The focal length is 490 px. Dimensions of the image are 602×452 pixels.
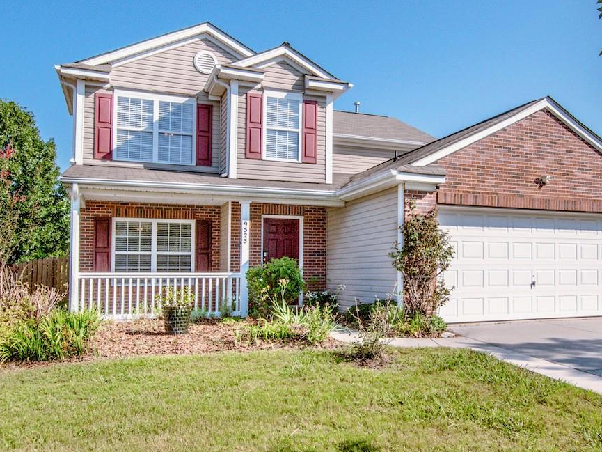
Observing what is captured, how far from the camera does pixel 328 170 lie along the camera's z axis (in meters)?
13.8

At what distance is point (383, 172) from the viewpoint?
32.8 ft

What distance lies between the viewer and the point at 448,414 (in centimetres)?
475

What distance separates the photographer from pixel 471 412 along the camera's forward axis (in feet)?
15.6

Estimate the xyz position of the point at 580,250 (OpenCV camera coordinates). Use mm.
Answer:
(6675, 578, 11137)

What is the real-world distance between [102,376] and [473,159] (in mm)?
8227

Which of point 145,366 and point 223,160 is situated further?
point 223,160

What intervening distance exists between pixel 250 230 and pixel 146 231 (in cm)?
278

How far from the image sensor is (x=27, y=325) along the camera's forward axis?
7.97 metres

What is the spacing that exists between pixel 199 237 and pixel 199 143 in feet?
8.65

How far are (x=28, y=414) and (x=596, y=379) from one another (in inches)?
255

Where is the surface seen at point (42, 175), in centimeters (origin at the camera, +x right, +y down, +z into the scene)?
(-1121, -217, 2218)

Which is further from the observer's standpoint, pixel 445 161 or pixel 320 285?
pixel 320 285

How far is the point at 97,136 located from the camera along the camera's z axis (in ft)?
42.6

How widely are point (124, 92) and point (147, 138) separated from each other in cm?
131

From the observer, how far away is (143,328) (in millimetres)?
10082

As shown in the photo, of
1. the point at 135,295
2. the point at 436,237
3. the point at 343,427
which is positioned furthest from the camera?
the point at 135,295

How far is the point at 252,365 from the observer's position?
6.83 meters

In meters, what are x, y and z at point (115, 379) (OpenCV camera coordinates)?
(-2.36, 1.97, 6.36)

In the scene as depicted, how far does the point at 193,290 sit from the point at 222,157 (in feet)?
12.6

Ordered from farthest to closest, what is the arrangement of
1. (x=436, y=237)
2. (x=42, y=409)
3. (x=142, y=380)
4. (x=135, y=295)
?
(x=135, y=295) → (x=436, y=237) → (x=142, y=380) → (x=42, y=409)

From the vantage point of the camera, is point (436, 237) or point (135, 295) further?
point (135, 295)

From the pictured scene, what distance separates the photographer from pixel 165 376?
6.48 metres
